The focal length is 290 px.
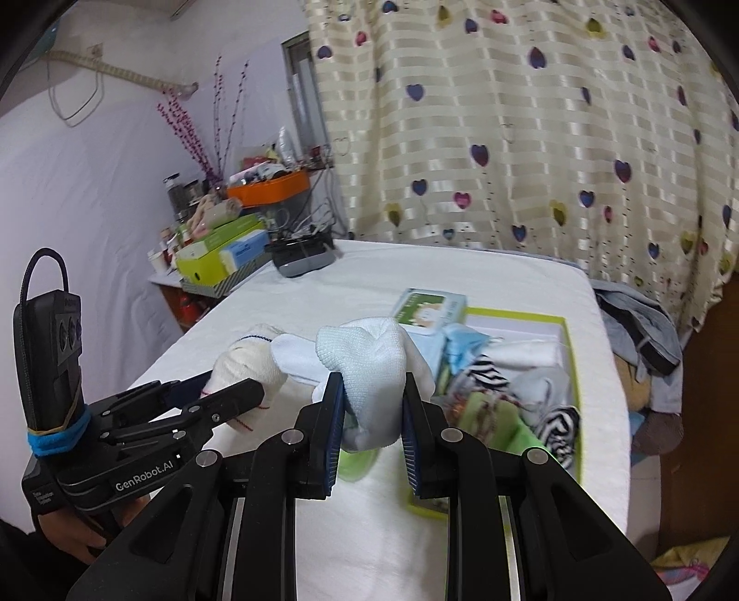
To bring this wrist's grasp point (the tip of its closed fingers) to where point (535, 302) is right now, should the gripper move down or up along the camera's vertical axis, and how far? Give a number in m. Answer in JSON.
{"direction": "up", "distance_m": 0.049}

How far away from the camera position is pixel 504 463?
6.8cm

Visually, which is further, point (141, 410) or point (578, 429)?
point (578, 429)

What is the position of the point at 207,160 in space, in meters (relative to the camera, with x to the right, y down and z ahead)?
(-0.663, -0.617, 0.924)

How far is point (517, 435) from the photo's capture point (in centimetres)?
19.8

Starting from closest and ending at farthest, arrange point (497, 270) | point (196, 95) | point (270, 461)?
point (270, 461)
point (497, 270)
point (196, 95)

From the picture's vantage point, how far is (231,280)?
671 mm

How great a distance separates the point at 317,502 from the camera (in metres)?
0.228

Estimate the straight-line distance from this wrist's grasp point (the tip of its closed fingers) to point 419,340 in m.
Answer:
0.187

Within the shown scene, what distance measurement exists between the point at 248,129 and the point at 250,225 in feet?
1.635

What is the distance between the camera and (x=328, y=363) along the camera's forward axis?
12.1 centimetres

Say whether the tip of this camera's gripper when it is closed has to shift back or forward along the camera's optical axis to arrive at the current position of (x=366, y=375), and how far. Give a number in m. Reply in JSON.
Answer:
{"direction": "back", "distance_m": 0.021}

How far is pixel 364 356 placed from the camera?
0.114 meters

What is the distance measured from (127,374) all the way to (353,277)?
3.849ft

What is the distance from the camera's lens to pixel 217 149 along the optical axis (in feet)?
2.965

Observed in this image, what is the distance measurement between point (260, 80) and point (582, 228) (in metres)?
1.179

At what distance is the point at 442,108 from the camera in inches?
23.14

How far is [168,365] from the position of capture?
0.437 meters

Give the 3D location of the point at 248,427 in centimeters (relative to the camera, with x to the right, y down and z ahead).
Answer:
(-7.7, 7.6, 16.1)

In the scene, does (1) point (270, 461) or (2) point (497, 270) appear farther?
(2) point (497, 270)

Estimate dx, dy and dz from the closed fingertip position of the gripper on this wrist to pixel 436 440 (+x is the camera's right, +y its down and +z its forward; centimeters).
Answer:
(1.9, 0.2, -5.3)

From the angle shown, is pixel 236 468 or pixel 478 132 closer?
pixel 236 468

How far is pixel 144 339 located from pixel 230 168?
0.848 m

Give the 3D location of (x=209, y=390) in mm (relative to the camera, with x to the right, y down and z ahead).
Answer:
(-104, 53, 161)

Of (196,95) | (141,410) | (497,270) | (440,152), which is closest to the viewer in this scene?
(141,410)

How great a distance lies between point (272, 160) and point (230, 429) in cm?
90.1
